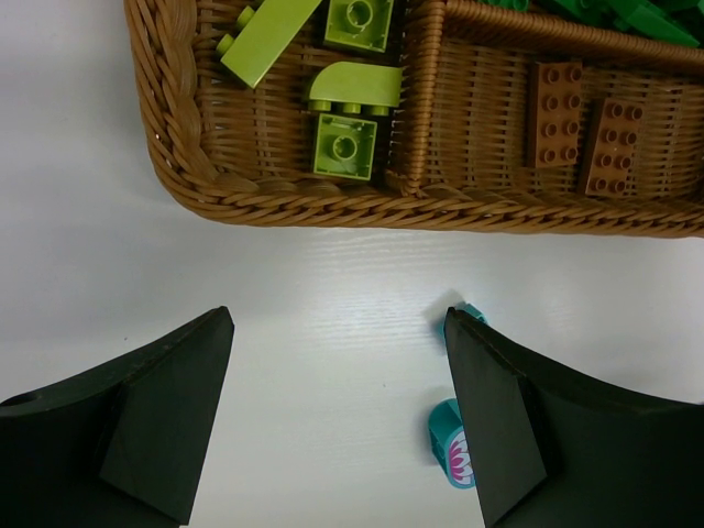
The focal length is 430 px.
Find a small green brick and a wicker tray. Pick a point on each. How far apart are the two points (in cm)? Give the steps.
Small green brick: at (345, 140), depth ~ 23.8 cm
Wicker tray: at (231, 147), depth ~ 24.0 cm
Gap in the image plane ~ 6.4 cm
Depth gap = 24.0 - 23.8 = 0.2 cm
Distance = sqrt(gap in the image plane**2 + depth gap**2) = sqrt(6.4**2 + 0.2**2) = 6.4 cm
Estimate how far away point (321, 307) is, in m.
0.291
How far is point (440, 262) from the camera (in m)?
0.303
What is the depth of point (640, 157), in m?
0.313
